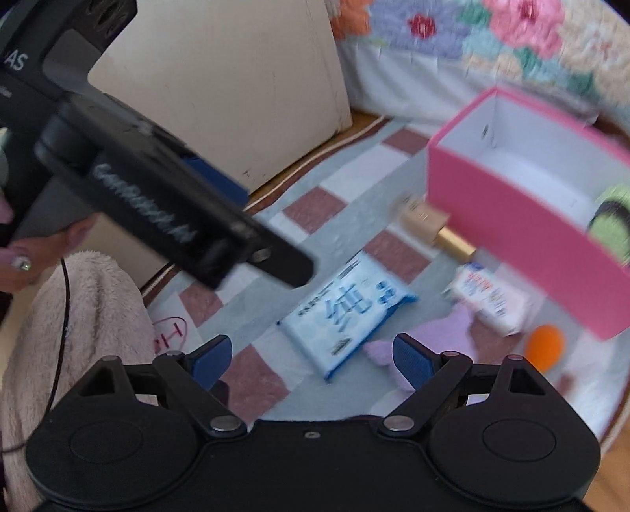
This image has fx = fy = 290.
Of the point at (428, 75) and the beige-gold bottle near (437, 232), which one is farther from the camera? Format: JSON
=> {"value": "point at (428, 75)"}
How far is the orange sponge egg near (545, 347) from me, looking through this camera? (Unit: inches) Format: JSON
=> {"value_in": 8}
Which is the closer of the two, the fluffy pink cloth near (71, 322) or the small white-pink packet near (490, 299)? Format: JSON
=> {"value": "fluffy pink cloth"}
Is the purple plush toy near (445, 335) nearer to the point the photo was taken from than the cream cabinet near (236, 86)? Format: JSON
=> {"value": true}
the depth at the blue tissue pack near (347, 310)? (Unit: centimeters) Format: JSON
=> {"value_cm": 28}
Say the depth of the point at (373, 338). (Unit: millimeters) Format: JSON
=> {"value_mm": 278}
